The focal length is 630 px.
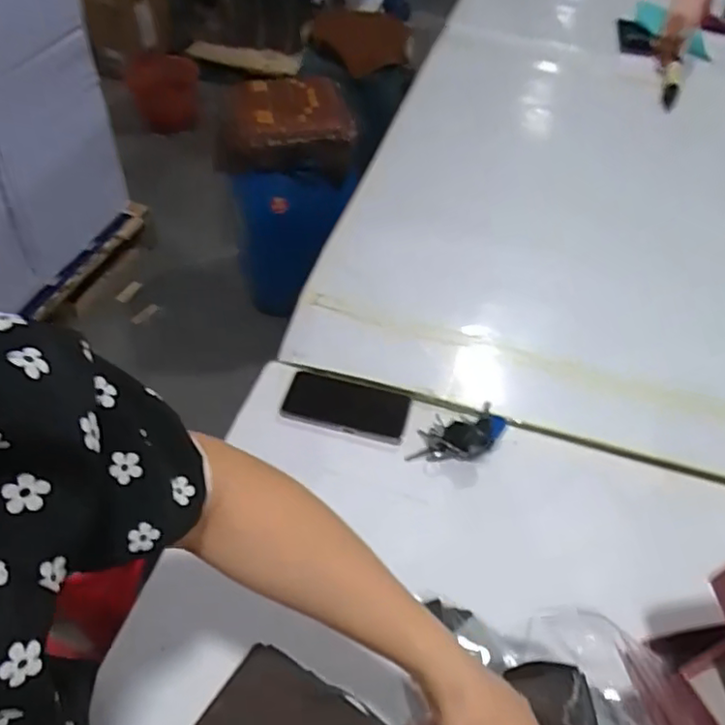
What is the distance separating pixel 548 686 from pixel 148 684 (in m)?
0.400

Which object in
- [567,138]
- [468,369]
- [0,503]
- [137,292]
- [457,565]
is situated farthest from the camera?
[137,292]

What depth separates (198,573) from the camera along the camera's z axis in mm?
672

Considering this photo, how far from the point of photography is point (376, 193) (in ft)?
3.758

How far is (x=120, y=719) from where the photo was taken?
0.615 meters

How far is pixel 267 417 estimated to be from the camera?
83.9 centimetres

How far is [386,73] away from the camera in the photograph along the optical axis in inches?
85.10

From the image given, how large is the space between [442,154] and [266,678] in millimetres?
951

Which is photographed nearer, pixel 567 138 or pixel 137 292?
pixel 567 138

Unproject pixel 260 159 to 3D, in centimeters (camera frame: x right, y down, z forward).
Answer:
(-27.3, -54.1, 173.2)

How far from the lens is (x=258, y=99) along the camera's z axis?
1726 mm

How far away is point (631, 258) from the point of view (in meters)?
1.324

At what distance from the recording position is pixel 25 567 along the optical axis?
232 mm

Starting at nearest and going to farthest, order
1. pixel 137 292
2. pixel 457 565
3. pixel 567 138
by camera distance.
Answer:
pixel 457 565, pixel 567 138, pixel 137 292

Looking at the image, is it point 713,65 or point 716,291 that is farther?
point 713,65

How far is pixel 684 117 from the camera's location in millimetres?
1605

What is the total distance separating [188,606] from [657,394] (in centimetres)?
72.5

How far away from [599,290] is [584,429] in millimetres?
415

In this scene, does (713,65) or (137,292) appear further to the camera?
(137,292)

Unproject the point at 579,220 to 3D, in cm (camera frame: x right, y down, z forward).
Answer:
(44.3, -28.8, 133.3)

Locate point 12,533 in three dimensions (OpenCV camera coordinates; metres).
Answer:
(-0.131, 0.064, 0.229)

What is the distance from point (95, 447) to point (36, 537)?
0.040 m

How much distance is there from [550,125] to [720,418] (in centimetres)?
83.0
